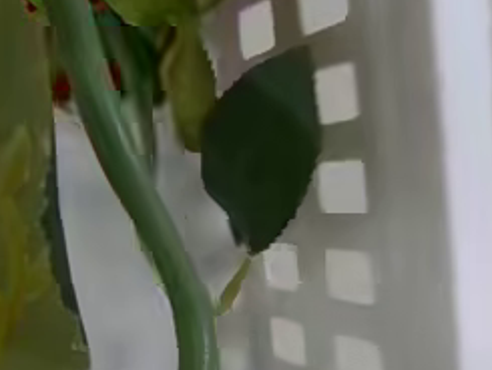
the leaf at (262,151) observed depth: 19.6 centimetres.
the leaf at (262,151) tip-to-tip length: 4.8 centimetres.
